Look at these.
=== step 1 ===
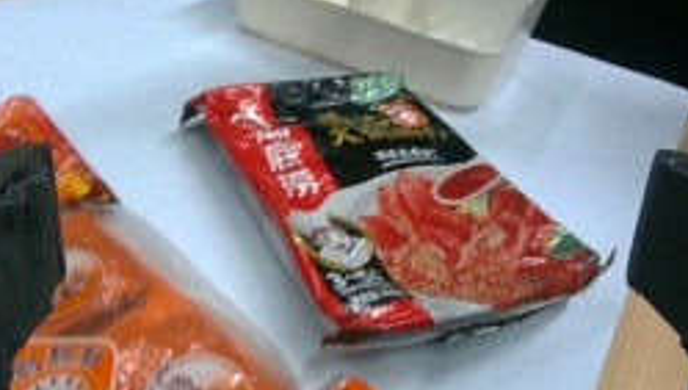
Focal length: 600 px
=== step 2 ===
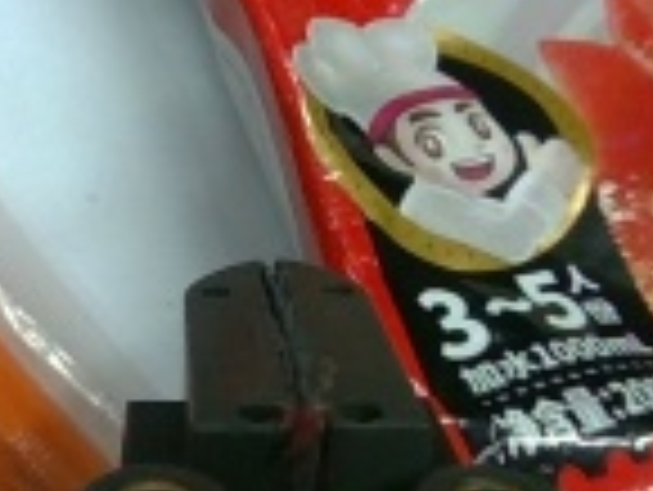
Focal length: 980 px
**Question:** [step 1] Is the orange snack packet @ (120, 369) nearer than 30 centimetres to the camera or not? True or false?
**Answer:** True

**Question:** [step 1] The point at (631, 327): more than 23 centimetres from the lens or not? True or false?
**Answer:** True

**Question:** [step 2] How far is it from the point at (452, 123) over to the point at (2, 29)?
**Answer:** 7.8 centimetres

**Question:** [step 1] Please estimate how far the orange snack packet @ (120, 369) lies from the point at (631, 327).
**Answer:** 25.0 centimetres

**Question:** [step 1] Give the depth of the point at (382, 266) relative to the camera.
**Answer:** 26.1 centimetres

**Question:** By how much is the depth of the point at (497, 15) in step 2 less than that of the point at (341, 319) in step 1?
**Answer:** 8.1 centimetres

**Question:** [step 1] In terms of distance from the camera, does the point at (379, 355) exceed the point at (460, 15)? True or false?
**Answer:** False

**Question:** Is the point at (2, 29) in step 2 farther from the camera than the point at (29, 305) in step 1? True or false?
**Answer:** True

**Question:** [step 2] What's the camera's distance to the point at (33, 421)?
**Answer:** 11.3 centimetres

